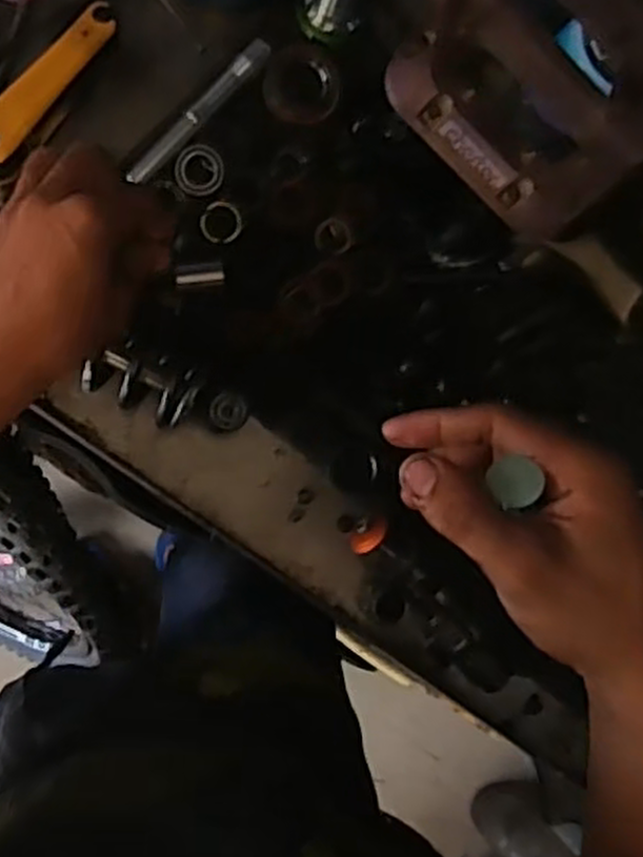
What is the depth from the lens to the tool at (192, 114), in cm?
54.0
